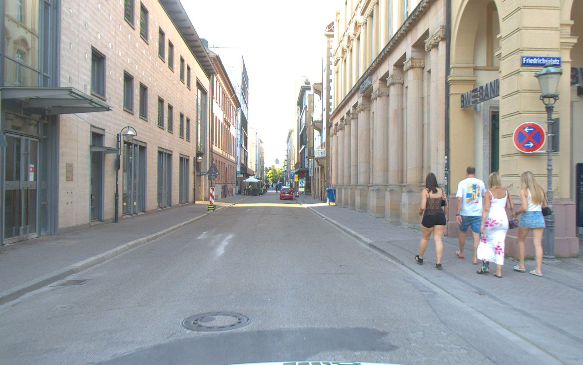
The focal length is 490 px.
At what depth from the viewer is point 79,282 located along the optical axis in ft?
26.4

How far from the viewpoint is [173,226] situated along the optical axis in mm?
18378

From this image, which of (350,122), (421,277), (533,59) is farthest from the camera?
(350,122)

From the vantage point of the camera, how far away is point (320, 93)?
180ft

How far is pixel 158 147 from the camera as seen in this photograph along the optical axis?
86.1 feet

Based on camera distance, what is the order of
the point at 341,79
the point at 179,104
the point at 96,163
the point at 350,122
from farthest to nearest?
the point at 341,79, the point at 350,122, the point at 179,104, the point at 96,163

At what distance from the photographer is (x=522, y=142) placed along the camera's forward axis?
32.5ft

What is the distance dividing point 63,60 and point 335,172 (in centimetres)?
2895

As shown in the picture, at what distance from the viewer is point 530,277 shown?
25.4 ft

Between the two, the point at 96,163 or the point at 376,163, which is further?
the point at 376,163

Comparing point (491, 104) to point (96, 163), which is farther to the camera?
point (96, 163)

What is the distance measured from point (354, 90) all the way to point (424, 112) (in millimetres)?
12710

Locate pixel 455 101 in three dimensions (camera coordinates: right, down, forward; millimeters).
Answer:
(4573, -2124, 14038)

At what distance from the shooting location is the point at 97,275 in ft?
28.1

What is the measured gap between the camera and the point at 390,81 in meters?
20.9

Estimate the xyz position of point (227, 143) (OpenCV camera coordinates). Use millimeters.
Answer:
(-8987, -4471, 63827)

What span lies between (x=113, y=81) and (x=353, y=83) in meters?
17.4

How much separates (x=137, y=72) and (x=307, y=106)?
44040mm

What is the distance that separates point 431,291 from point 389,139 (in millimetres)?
17254

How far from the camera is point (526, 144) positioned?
32.5ft

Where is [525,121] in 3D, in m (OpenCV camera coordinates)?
(4.65, -1.11, 9.93)

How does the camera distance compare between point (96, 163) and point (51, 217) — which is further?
point (96, 163)

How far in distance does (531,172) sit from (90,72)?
46.7 feet
